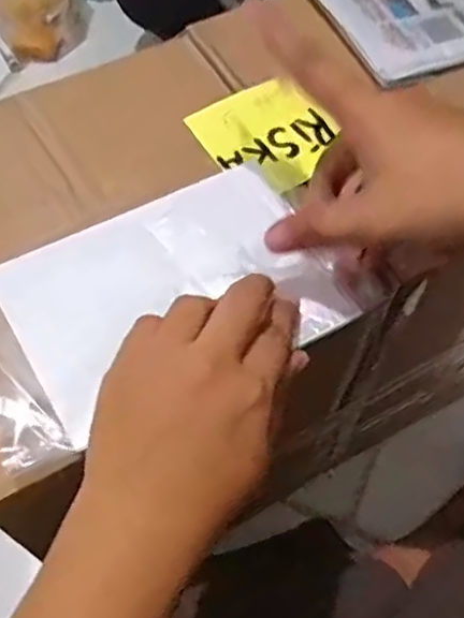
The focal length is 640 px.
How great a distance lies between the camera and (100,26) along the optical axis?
0.956 meters

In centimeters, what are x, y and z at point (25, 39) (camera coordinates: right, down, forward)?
(-27.3, -35.0, 91.2)

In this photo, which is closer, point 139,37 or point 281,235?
point 281,235

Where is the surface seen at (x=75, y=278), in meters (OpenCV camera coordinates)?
(-0.076, -0.014, 0.320)

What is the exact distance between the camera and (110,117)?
39.9 cm

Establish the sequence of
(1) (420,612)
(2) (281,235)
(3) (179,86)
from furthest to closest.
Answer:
(1) (420,612)
(3) (179,86)
(2) (281,235)

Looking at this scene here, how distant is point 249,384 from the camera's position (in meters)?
0.250

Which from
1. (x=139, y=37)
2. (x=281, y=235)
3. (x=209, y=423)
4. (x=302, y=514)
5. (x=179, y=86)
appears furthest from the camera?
(x=139, y=37)

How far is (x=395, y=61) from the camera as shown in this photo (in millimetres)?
404

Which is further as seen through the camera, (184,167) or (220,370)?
(184,167)

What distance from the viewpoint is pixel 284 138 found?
0.380 meters

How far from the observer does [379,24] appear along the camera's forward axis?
42.4 cm

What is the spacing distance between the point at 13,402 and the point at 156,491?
98mm

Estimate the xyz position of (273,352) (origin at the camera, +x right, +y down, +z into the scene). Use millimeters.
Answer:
(18, 19, 271)

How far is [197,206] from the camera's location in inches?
13.66

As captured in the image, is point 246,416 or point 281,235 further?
point 281,235

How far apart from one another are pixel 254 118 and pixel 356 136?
0.415ft

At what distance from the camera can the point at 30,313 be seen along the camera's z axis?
30.9 cm

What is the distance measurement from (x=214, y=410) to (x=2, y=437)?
0.103 m

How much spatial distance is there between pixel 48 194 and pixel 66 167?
0.020 metres

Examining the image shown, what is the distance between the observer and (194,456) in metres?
0.233

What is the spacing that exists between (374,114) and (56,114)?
205 millimetres

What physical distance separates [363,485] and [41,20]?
73.2 cm
